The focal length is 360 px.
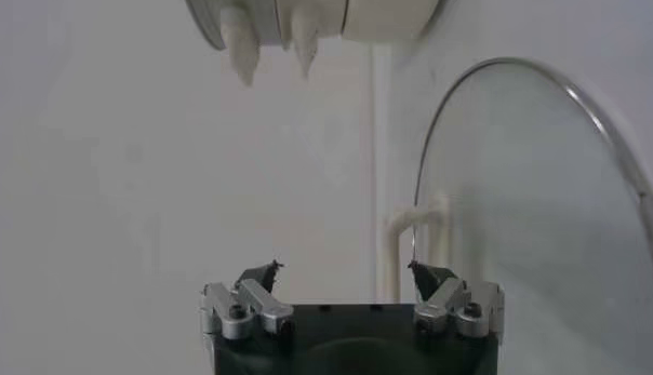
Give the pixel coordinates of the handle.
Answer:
(423, 221)

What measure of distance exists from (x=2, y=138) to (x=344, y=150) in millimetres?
586

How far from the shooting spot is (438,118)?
0.340 meters

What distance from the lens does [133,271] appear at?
2.014 feet

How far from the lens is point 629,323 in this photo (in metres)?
0.143

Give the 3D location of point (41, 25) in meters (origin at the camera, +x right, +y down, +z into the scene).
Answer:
(-0.490, -0.278, 0.605)

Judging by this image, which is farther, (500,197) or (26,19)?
(26,19)

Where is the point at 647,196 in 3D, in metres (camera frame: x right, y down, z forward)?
(0.123, 0.003, 0.135)

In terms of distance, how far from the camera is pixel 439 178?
33.8 centimetres

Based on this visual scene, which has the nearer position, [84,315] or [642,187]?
[642,187]

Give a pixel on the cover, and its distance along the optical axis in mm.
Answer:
(542, 225), 193 mm

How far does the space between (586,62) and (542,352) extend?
0.154m

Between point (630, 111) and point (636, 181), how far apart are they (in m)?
0.029

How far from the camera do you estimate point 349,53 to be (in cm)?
65.2

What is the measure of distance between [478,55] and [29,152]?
70.6cm

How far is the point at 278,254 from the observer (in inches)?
25.52

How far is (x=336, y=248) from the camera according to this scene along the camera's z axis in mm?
661

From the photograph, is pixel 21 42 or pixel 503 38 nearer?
pixel 503 38

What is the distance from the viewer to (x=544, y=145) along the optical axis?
19.1 cm
